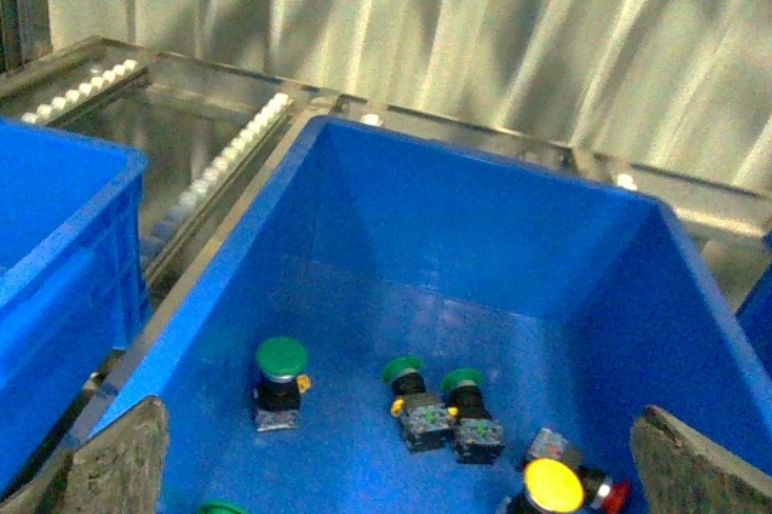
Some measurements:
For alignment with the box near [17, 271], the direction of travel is left.
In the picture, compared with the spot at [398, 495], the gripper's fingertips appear higher.
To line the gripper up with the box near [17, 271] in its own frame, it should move 19.6cm to the left and 8.3cm down.
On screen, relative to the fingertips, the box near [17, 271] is higher.
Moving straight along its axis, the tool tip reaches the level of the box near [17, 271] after 21.1cm.
